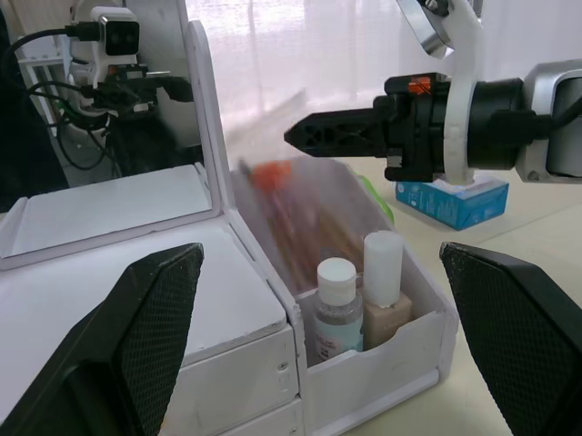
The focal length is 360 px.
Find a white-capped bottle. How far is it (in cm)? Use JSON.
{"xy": [338, 304], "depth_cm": 21.3}
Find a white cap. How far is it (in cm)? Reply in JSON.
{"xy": [336, 272], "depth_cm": 21.3}
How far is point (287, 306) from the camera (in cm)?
18.3
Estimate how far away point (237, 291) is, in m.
0.198
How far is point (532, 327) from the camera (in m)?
0.065
